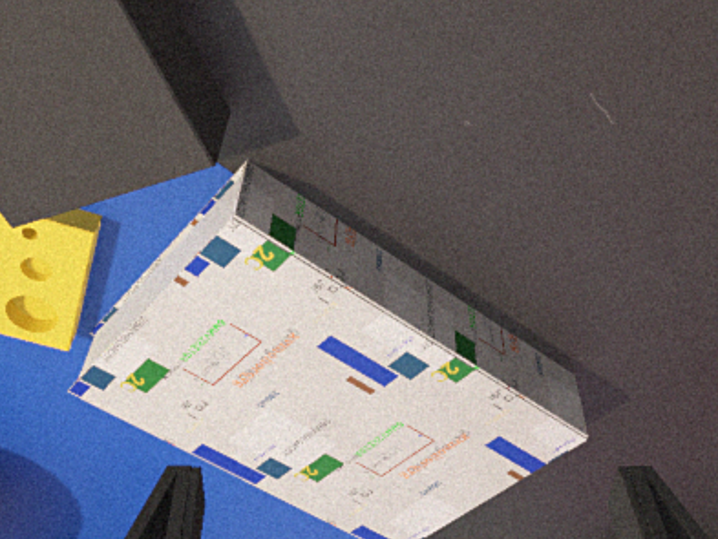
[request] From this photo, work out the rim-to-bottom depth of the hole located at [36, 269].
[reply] 0.5 cm.
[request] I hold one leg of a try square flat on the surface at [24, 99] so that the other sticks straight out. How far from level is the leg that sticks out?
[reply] 90°.
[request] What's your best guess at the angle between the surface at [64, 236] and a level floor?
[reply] 1°.
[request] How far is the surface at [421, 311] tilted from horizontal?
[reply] 90°.
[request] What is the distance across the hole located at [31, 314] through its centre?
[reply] 2.1 cm.
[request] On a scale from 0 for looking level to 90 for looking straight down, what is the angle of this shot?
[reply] 48°.
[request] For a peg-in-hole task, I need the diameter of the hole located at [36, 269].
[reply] 1.3 cm.
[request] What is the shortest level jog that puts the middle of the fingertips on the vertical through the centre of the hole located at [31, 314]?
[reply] 19.9 cm.
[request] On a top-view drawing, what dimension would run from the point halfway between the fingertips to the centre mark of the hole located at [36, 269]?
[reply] 17.7 cm.
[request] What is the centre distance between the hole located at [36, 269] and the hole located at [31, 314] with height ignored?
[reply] 2.6 cm.
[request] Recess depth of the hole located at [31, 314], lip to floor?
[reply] 0.8 cm.
